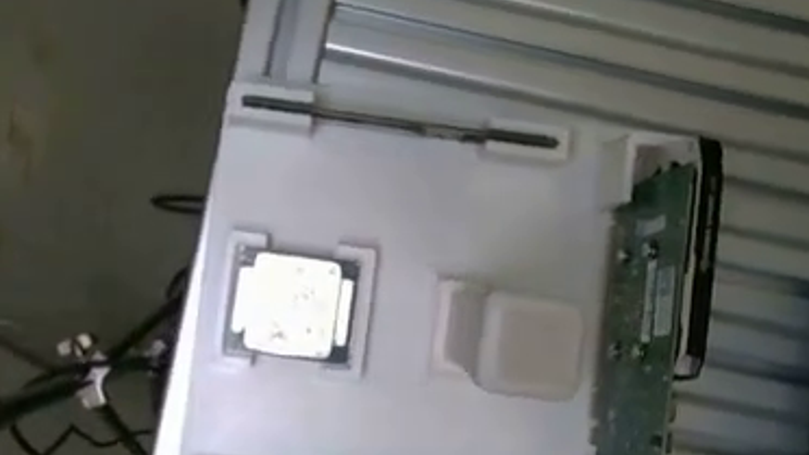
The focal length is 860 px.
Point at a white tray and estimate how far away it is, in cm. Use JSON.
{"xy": [383, 401], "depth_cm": 37.8}
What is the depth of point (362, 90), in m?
0.390
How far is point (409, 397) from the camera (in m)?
0.378
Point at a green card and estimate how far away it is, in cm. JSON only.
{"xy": [642, 366], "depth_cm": 32.9}
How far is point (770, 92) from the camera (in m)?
0.399
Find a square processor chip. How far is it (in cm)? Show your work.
Pixel: (292, 303)
Edge pixels: (232, 297), (353, 313)
Size in pixels = sqrt((353 - 232)^2 + (313 - 297)^2) = 122 px
True size ≈ 5.2 cm
Distance from the camera = focal length * true size / size in pixels = 860 * 5.2 / 122 = 36.7 cm
